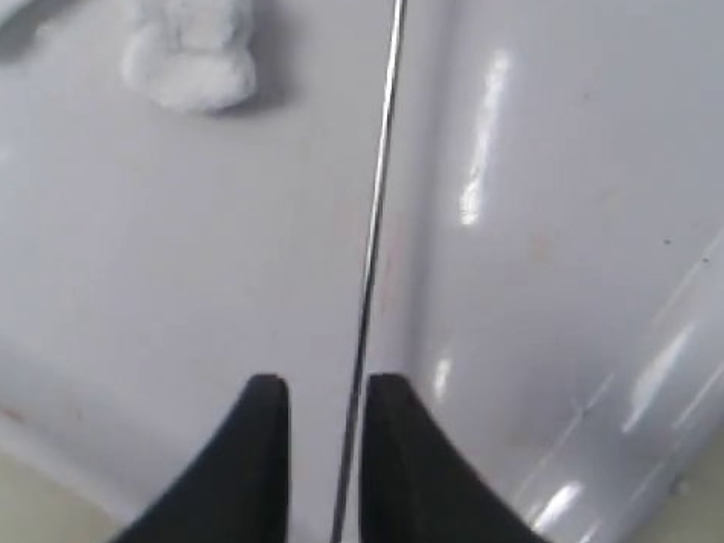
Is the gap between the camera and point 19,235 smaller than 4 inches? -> no
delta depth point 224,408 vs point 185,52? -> 0.9 inches
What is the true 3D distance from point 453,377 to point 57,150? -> 3.9 inches
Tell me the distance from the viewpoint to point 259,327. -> 6.6 inches
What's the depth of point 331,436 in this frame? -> 6.8 inches
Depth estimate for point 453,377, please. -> 6.6 inches
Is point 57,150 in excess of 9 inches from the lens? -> no
